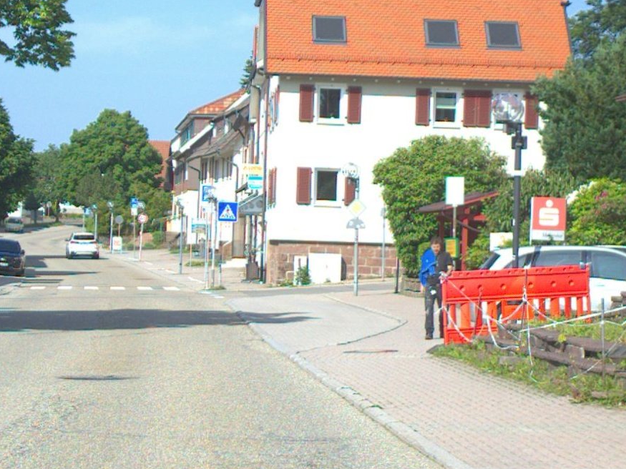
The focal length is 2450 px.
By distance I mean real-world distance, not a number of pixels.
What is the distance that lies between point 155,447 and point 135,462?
1346 mm

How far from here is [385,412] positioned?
22524mm

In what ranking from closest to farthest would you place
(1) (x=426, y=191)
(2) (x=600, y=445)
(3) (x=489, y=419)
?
(2) (x=600, y=445)
(3) (x=489, y=419)
(1) (x=426, y=191)

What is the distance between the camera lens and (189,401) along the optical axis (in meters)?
24.1

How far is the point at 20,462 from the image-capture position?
17072 millimetres

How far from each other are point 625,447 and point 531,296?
14980 millimetres

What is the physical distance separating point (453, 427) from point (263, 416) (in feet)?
8.00

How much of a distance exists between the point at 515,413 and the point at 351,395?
339cm

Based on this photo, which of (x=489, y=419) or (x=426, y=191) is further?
(x=426, y=191)

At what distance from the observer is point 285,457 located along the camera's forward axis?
1799cm

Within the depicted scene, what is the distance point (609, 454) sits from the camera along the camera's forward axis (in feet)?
59.1

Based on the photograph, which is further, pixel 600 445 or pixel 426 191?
pixel 426 191

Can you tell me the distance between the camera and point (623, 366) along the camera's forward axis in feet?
81.4

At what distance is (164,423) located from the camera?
2098cm

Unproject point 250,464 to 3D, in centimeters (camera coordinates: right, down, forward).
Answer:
(-44, 160, 1715)

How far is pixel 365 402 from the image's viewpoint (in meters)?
24.1

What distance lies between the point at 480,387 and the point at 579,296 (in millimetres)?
8345

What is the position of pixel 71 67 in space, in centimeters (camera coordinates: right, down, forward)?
(-434, -298, 4401)

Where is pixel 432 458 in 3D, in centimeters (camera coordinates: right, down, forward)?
(85, 160, 1759)

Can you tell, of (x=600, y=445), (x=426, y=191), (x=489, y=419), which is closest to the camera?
(x=600, y=445)

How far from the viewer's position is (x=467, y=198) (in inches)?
2364

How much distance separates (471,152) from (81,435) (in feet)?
167
